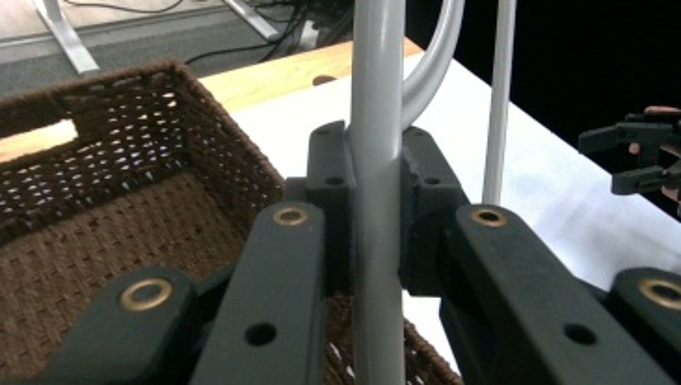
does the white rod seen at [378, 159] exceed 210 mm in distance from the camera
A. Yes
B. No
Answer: B
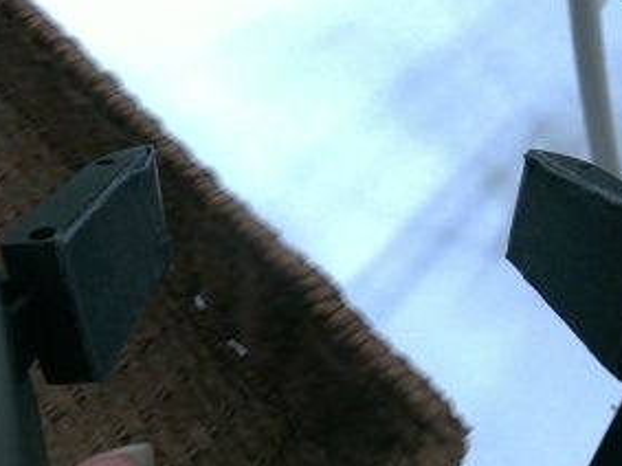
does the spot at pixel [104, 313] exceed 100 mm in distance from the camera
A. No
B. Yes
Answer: A
